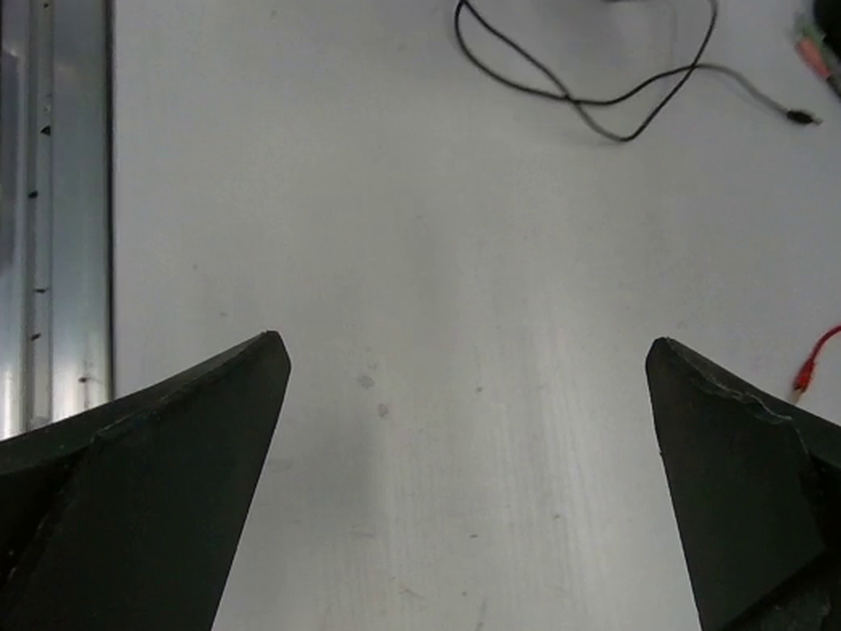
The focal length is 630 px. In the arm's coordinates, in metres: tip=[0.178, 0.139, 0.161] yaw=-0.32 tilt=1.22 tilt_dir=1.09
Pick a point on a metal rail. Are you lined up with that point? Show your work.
Metal rail: pixel (39, 129)
Going straight down, the gripper lands at: (341, 409)
Gap right in the image ≈ -0.135 m
Gap up in the image ≈ 0.109 m
Image right, in the arm's axes = (cos(yaw), sin(yaw)) = (cos(-0.32), sin(-0.32)) = (0.949, -0.315)
Image up, in the arm's axes = (-sin(yaw), cos(yaw)) = (0.315, 0.949)
Move = gap right * image right + gap up * image up = -0.135 * (0.949, -0.315) + 0.109 * (0.315, 0.949) = (-0.094, 0.146) m
New position = tip + move = (0.178, 0.139) + (-0.094, 0.146) = (0.084, 0.285) m
Distance to move = sqrt((-0.094)^2 + 0.146^2) = 0.174 m
Lined up (within 0.02 m)? 0.174 >= 0.02, so no
